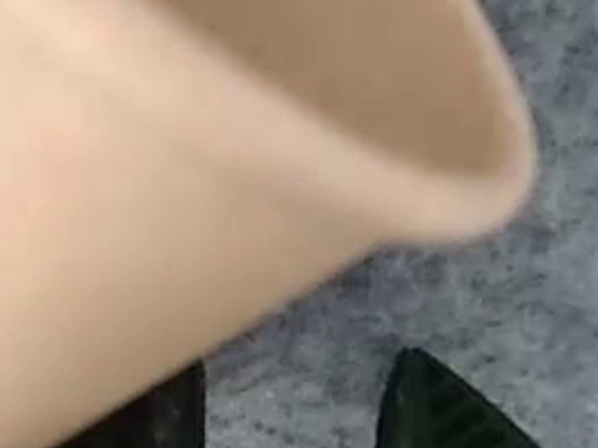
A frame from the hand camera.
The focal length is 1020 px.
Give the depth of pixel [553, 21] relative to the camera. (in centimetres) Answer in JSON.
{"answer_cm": 11.3}
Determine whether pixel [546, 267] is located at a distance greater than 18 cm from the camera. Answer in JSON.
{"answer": false}
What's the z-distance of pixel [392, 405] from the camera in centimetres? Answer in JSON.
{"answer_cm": 12.1}
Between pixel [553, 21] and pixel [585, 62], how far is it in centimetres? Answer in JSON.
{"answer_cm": 0.6}
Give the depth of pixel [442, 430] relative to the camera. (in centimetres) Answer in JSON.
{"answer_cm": 11.2}
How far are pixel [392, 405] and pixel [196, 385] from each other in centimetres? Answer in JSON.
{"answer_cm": 2.3}
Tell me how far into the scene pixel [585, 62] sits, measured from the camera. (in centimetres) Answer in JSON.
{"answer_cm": 11.5}
